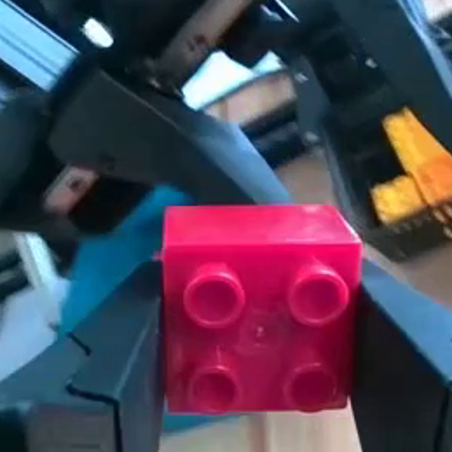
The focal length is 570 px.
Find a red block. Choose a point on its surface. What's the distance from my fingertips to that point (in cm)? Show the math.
Where the fingertips would meet: at (248, 281), depth ≈ 10.9 cm
Red block: at (259, 309), depth ≈ 9.1 cm
Ahead = object depth - fingertip depth = 9.1 - 10.9 = -1.8 cm
Right of the fingertips ≈ 0.0 cm
Down from the fingertips ≈ 0.2 cm
Straight-line distance = sqrt(ahead^2 + right^2 + down^2) = sqrt((-1.8)^2 + 0.0^2 + 0.2^2) = 1.8 cm
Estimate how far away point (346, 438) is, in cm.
34.6
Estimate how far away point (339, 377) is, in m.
0.093
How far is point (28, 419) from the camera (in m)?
0.037
